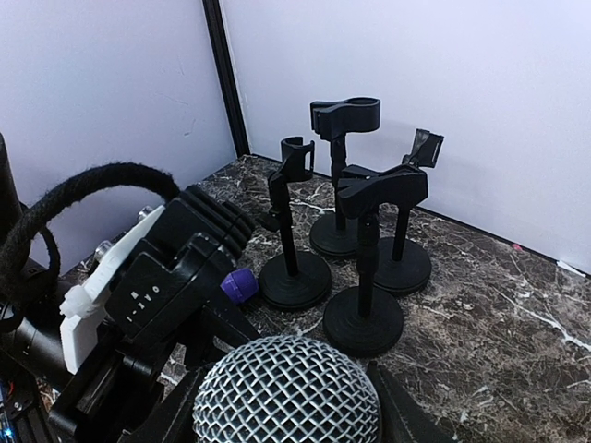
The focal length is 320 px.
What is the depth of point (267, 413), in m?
0.066
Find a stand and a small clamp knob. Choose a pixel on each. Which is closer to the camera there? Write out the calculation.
Stand: at (294, 279), depth ≈ 46.3 cm
Small clamp knob: at (335, 119), depth ≈ 39.0 cm
Compare the depths: 39.0 < 46.3
Closer: small clamp knob
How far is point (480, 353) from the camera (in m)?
0.333
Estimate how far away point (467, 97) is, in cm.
42.2
